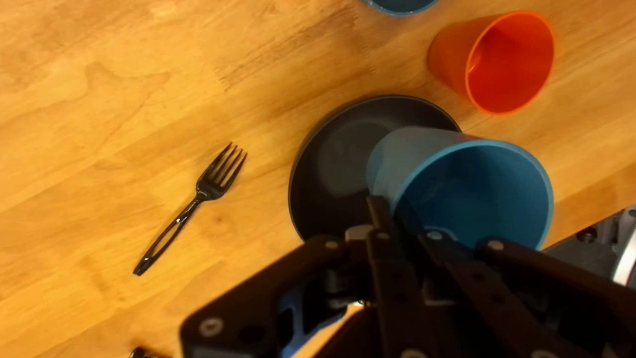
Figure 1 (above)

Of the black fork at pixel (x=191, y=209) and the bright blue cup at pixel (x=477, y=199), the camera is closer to the bright blue cup.
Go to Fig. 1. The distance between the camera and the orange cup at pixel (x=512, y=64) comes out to 13 in.
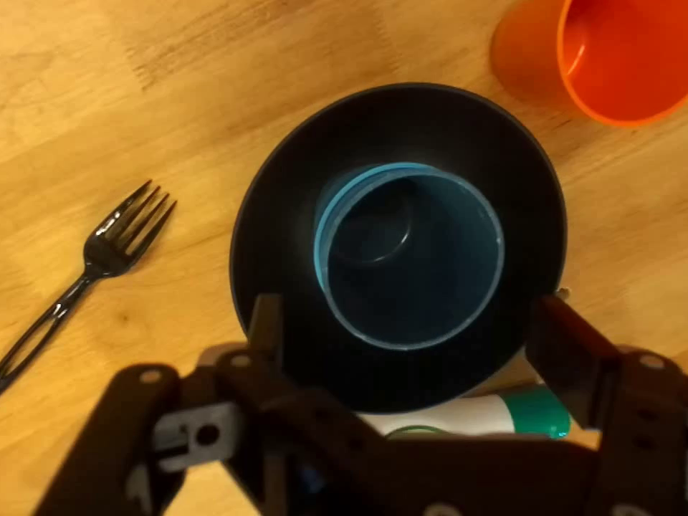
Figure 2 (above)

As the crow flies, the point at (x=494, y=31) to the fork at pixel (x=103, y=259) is 10 in.
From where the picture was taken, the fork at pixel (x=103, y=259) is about 11 in away.
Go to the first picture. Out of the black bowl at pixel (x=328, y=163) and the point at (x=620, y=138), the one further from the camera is the point at (x=620, y=138).
